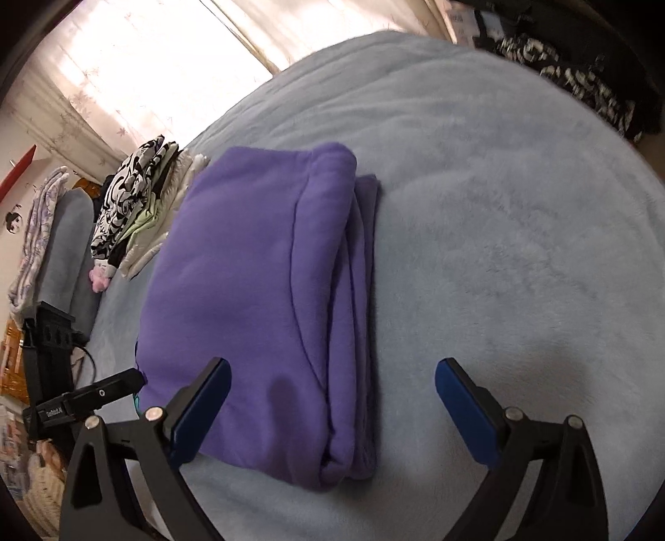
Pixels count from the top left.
Q: What's the camera depth reading for the pale blue fleece bed cover at x=499, y=208? Report lengths in inches.
A: Roughly 6.0 in
Q: how far away is the pale blue fleece bed cover at x=499, y=208 from the spot at pixel x=178, y=167
Report lengths in inches.
A: Roughly 26.6 in
Q: Estimate how far the spot at pixel x=393, y=366 lies from the spot at pixel x=123, y=383 in the physical scene. Report lengths in inches.
A: Roughly 7.7 in
Q: camera to the spot at pixel x=178, y=167 distance pls
Report lengths in inches.
A: Roughly 20.0 in
Q: What is the distance between the spot at pixel x=230, y=459 and the spot at pixel x=223, y=341, measured point to point? Report lengths in inches.
A: Roughly 2.9 in
